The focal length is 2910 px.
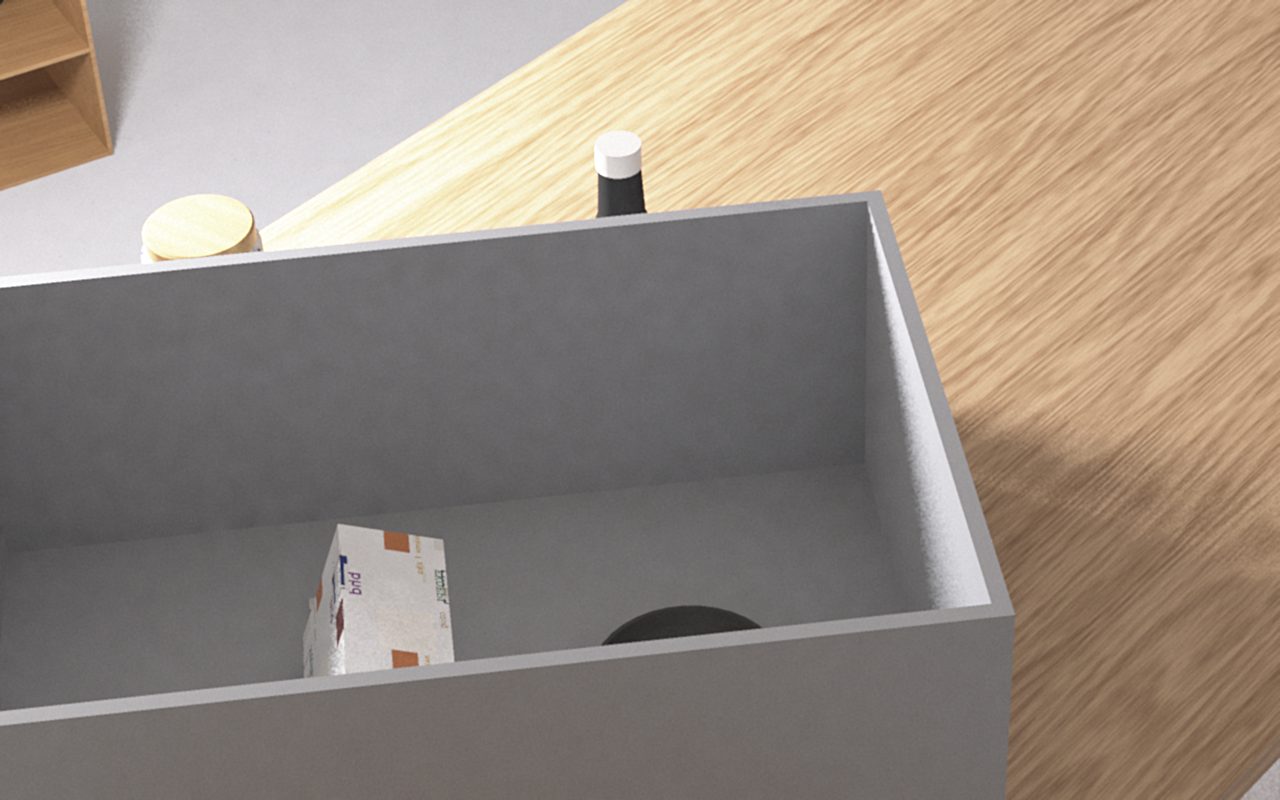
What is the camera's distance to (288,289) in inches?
72.28

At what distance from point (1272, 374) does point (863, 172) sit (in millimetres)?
380

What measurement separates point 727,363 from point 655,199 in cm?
35.5

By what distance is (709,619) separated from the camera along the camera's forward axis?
5.987 ft

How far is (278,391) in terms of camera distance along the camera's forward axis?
74.22 inches

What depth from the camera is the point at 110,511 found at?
1.93m

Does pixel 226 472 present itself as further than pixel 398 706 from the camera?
Yes

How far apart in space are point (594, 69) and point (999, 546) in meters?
0.66

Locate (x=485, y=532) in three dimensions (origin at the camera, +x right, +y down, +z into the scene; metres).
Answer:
(-0.103, 0.088, 1.941)

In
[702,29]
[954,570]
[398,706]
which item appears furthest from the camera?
[702,29]

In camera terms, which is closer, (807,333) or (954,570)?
(954,570)

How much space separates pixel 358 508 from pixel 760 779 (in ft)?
1.50

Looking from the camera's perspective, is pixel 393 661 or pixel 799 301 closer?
pixel 393 661

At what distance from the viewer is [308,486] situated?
193.7 cm

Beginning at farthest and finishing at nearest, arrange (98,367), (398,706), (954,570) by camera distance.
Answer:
1. (98,367)
2. (954,570)
3. (398,706)

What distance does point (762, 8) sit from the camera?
2.45 m

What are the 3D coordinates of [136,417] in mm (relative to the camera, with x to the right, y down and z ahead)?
(-326, 11, 1885)

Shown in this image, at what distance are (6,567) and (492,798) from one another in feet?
1.64

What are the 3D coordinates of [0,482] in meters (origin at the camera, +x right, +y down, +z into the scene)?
(-0.418, 0.054, 1.906)

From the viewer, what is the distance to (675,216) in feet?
6.04

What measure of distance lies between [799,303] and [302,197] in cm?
174.6

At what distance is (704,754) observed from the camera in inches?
62.24

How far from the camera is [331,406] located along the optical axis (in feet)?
6.23
